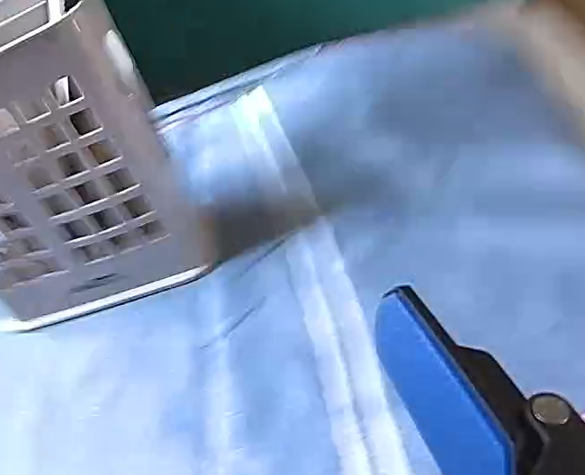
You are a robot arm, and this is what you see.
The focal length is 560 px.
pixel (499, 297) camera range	229 millimeters
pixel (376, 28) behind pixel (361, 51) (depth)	1086 millimeters
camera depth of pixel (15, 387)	272 millimeters
